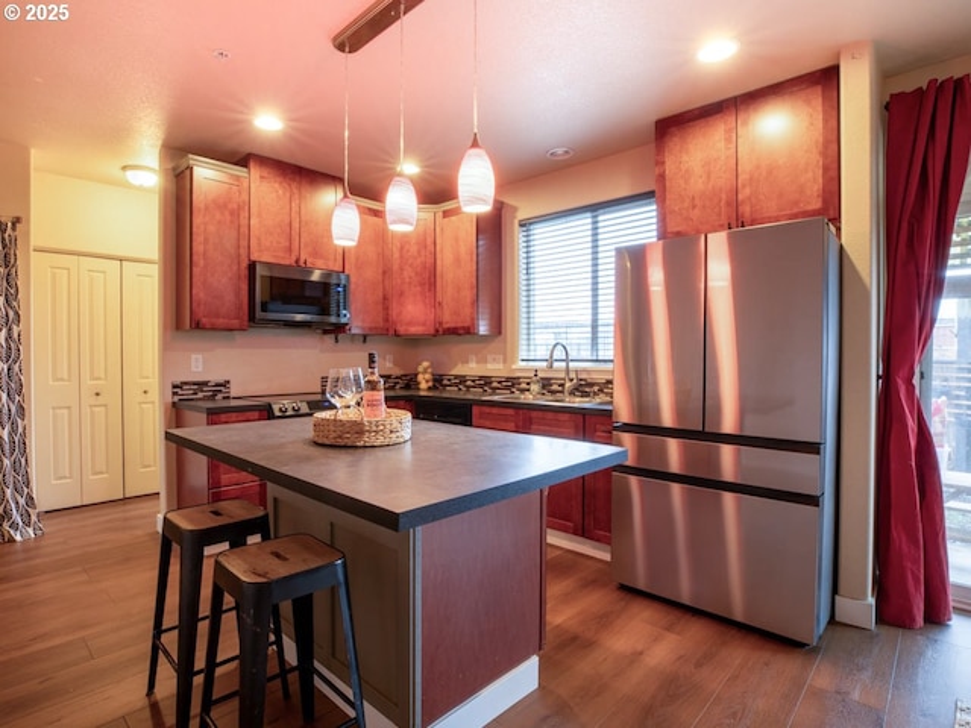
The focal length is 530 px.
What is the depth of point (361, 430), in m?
1.814
